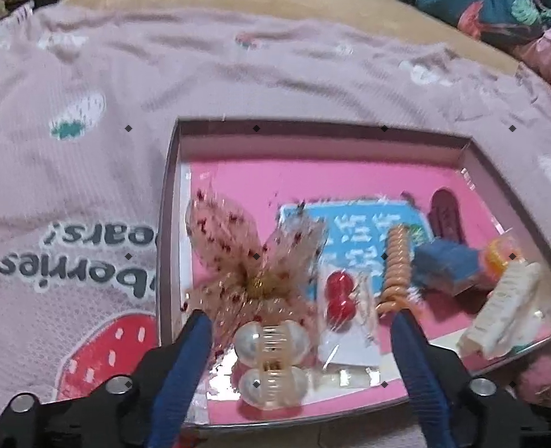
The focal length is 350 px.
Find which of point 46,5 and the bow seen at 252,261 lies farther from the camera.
Point 46,5
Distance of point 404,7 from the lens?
38.9 inches
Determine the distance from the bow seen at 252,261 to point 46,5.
81.6 inches
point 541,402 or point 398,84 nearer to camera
Point 541,402
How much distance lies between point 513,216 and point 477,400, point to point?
11.3 inches
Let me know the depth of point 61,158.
10.2 inches
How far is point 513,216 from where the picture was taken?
11.1 inches
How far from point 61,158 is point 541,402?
16.5 inches
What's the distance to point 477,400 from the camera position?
2.5 inches
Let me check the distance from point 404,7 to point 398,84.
32.7 inches
